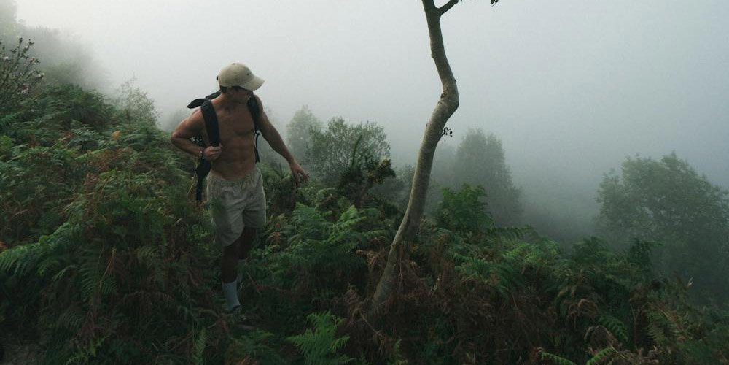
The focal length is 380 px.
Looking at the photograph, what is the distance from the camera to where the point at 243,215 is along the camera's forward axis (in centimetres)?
438

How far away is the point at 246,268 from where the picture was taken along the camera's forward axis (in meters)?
4.68

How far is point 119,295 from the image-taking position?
136 inches

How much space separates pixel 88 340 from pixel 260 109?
8.77 feet

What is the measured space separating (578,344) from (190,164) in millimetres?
7915

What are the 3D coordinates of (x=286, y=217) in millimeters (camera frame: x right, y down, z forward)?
(-1324, 598, 6395)

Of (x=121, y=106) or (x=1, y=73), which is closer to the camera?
(x=1, y=73)

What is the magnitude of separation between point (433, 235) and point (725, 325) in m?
3.12

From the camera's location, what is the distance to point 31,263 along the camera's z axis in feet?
11.1

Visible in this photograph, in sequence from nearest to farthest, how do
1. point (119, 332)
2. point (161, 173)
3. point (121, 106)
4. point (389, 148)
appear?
point (119, 332), point (161, 173), point (121, 106), point (389, 148)

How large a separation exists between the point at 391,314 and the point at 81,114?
8886 millimetres

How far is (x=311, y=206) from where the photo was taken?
21.5ft

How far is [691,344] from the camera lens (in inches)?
125

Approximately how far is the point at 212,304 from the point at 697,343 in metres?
4.44

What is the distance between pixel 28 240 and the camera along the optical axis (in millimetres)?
3941

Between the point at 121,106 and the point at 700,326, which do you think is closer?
the point at 700,326

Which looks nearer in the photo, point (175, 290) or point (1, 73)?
point (175, 290)

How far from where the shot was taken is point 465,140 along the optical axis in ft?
221

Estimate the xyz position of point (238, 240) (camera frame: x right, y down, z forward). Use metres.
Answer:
(-1.41, 0.65, 4.22)

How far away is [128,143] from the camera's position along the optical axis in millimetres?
8078

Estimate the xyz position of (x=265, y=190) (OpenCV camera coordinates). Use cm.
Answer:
(-183, 16, 700)

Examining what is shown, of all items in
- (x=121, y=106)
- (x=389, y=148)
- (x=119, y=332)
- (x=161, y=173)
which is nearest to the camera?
(x=119, y=332)

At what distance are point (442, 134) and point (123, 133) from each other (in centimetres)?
746
